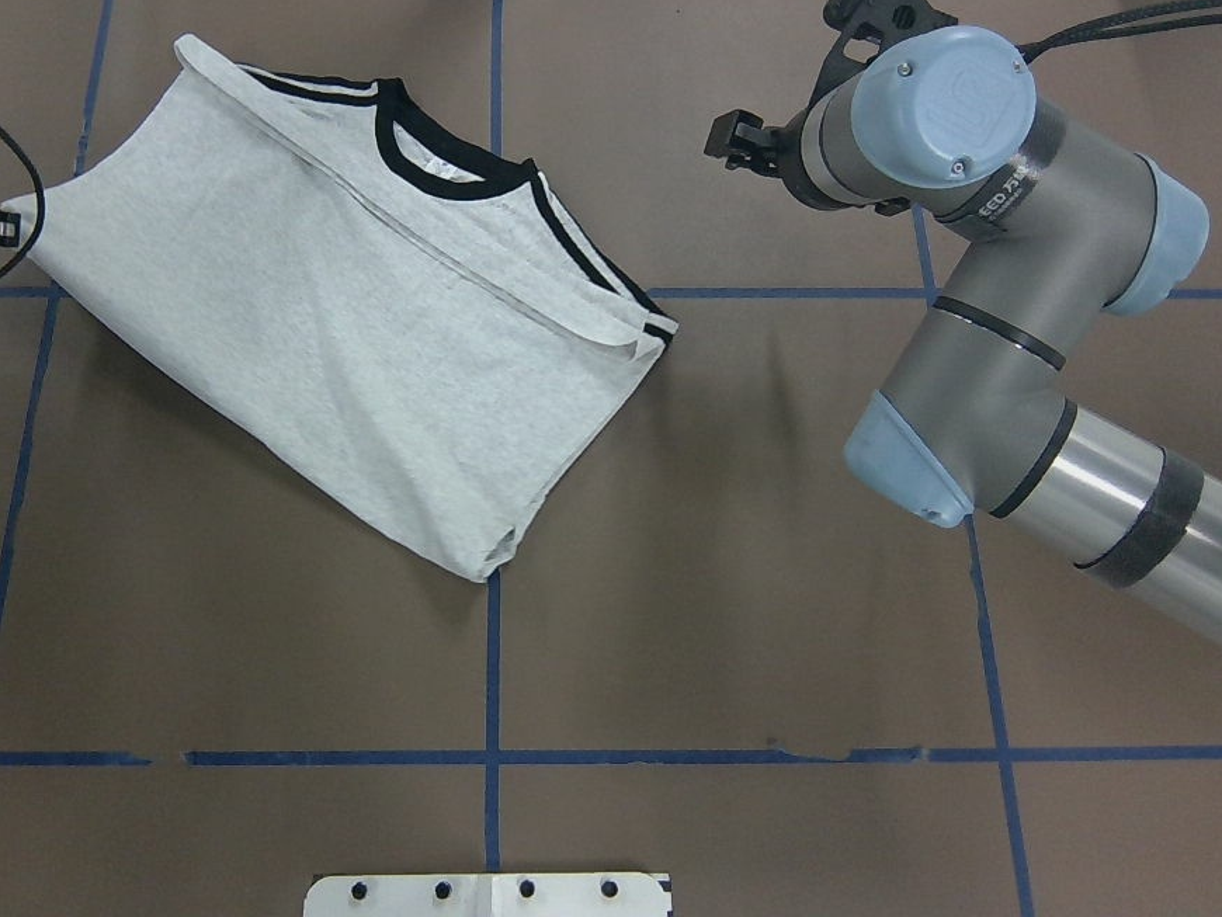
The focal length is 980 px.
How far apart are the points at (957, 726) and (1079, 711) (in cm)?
10.1
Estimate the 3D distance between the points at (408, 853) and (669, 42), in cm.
78.8
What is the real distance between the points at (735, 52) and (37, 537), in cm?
79.5
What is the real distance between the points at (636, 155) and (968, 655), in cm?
53.3
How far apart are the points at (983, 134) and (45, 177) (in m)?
0.824
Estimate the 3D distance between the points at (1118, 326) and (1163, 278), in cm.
44.0
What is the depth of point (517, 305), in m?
0.880
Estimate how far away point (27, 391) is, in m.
0.858
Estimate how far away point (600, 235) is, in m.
0.922
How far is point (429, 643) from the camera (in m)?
0.787
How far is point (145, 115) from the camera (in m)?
0.947
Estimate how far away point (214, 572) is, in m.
0.803
